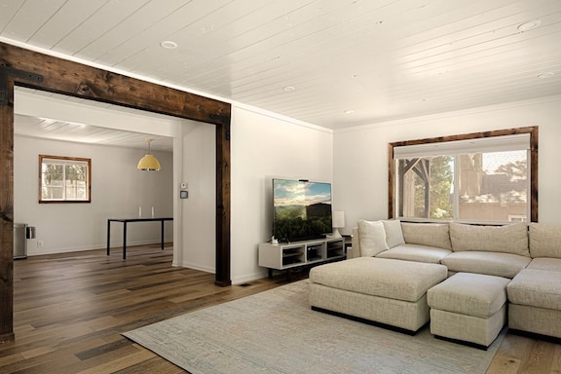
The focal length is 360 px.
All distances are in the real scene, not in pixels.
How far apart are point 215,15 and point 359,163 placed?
13.8 ft

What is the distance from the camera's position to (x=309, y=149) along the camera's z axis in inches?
240

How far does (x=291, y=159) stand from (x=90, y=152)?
4.92 meters

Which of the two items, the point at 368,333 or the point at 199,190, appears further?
the point at 199,190

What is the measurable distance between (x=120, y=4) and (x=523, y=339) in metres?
3.88

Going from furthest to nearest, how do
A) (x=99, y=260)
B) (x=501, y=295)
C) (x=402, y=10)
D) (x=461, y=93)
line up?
(x=99, y=260) > (x=461, y=93) > (x=501, y=295) > (x=402, y=10)

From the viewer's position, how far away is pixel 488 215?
5.02m

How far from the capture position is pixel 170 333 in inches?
118

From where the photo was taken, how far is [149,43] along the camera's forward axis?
2.98m

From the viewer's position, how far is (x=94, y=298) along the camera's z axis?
4.07 meters

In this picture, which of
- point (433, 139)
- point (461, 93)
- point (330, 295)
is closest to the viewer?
point (330, 295)

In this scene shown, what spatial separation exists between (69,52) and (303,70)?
2091mm

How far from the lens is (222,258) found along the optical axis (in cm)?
466

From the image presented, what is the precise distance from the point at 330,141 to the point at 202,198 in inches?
98.2

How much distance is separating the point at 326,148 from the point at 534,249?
3.41 meters

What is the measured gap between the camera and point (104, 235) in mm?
8228

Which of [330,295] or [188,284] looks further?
[188,284]

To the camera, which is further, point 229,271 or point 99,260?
point 99,260

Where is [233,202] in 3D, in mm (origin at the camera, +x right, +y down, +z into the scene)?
(-630, 203, 4857)

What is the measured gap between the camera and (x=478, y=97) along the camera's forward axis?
4.55 meters

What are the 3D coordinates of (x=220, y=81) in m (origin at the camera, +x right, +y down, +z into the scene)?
(-0.65, -1.15, 3.97)

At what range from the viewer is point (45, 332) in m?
3.03

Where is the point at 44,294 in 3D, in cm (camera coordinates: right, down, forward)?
(-275, 126, 423)
